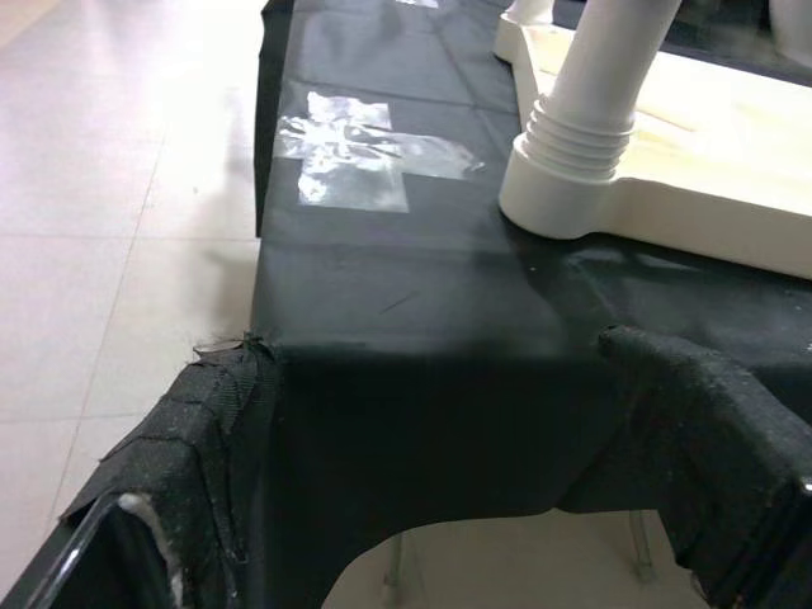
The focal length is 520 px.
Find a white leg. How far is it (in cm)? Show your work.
Pixel: (565, 159)
Edges: (550, 95), (632, 125)
Apparent size = sqrt((632 - 550)^2 + (125 - 95)^2) = 87 px
True size ≈ 3.6 cm
Depth = focal length * true size / apparent size = 520 * 3.6 / 87 = 21.5 cm
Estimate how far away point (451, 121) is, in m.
0.309
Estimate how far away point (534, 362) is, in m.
0.182
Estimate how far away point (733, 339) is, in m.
0.215
